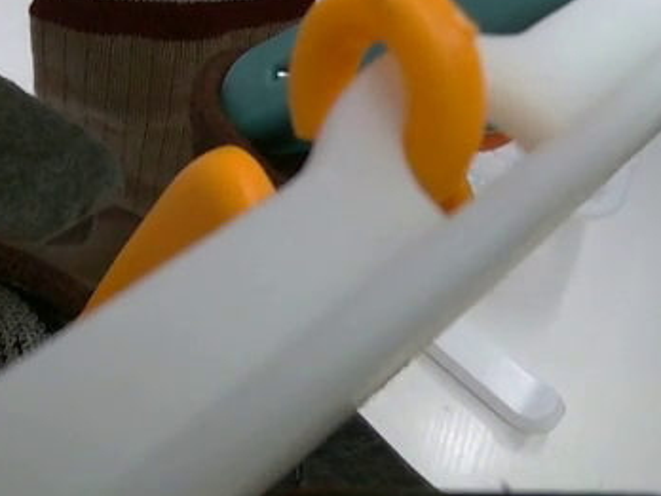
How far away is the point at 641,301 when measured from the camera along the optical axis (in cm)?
58.7

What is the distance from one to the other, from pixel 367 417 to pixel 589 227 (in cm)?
26.3

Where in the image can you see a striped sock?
(160, 14)

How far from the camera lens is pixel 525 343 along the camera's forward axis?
53.9 centimetres

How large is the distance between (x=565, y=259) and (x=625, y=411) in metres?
0.125

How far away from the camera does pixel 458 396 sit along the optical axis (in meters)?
0.503

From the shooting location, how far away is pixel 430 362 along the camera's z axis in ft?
1.670

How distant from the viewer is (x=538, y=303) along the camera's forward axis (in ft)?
1.838

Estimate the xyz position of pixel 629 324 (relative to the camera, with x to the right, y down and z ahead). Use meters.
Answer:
(0.230, 0.059, 0.572)

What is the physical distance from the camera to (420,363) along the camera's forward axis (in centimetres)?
50.7

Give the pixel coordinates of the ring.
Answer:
[466,90]

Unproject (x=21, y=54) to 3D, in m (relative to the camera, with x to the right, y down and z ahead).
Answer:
(-0.232, -0.146, 0.556)

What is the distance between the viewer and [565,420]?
0.516 metres

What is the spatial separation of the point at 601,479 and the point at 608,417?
47 mm

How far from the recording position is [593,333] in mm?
559
